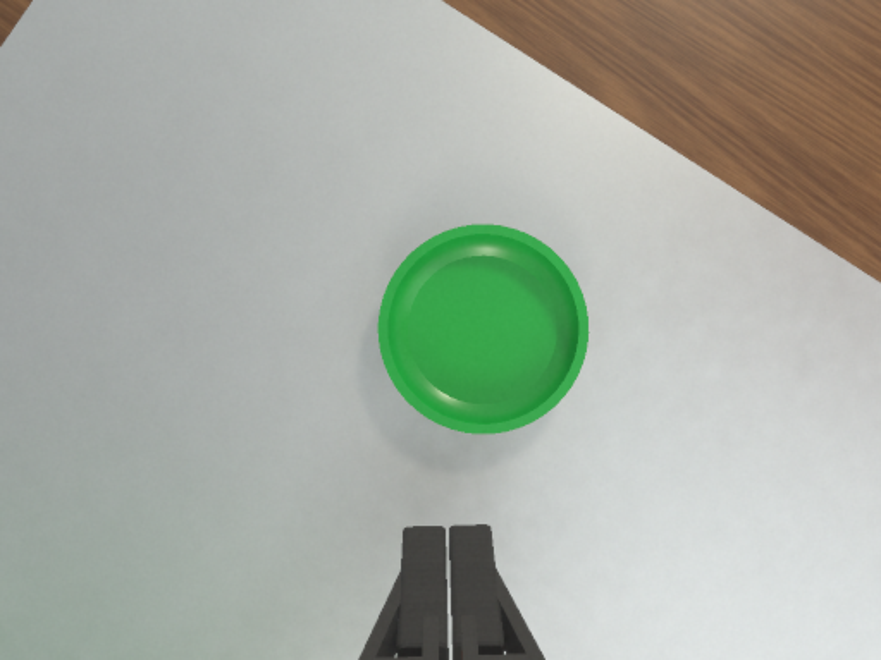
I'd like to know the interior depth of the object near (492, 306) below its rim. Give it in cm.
approx. 0.8 cm
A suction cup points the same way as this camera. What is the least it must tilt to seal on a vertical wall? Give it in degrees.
approx. 87°
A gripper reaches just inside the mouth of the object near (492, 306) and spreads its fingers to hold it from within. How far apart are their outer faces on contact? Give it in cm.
approx. 6.1 cm
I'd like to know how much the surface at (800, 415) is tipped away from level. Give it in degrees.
approx. 0°
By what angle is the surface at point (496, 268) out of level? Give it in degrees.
approx. 0°
